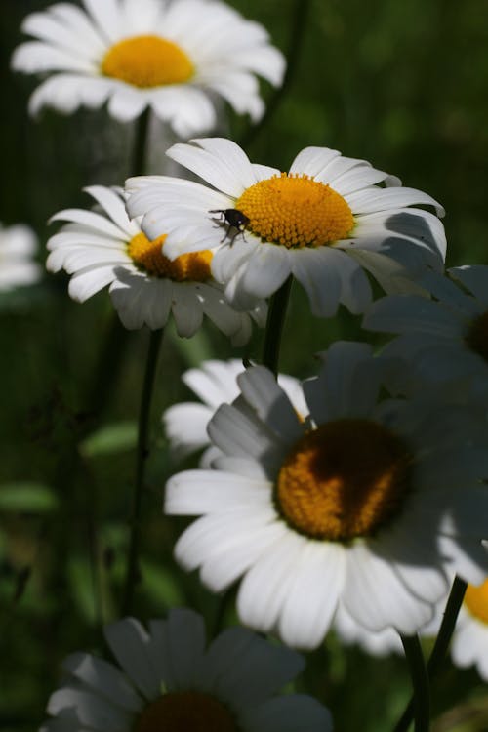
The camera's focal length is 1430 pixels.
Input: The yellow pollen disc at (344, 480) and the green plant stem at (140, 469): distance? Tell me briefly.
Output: That's roughly 0.055 metres.
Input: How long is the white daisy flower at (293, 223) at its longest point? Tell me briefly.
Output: I'd guess 0.047 metres.
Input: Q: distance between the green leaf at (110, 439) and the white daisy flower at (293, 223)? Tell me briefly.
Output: About 0.107 metres, straight-line.
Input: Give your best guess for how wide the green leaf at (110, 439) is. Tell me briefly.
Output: 0.006 metres wide.
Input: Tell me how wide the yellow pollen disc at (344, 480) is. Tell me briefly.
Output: 0.019 metres or so.
